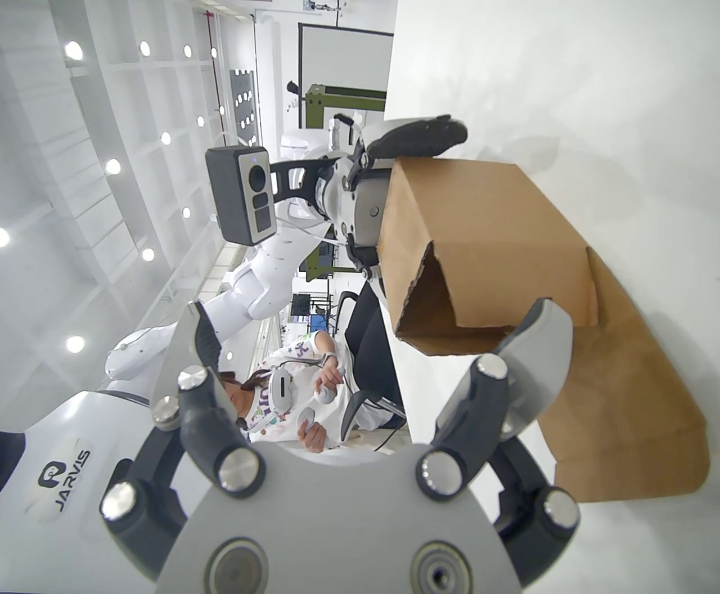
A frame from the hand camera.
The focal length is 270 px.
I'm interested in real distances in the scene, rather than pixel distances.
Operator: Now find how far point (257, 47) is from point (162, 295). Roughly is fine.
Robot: 4.9 m
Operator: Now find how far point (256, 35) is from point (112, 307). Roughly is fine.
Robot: 5.4 m
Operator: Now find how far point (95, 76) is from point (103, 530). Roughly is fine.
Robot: 5.3 m
